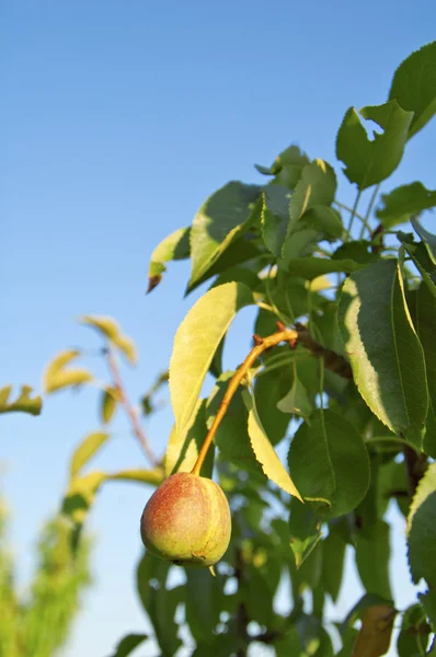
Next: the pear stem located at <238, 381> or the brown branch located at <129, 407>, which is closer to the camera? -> The pear stem.
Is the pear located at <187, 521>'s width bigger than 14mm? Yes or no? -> Yes.
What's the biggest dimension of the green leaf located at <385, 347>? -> Approx. 71mm.
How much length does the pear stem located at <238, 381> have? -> Approx. 76mm.
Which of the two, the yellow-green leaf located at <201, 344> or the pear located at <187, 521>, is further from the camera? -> The yellow-green leaf.
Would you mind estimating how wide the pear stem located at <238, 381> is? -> Approx. 4mm.
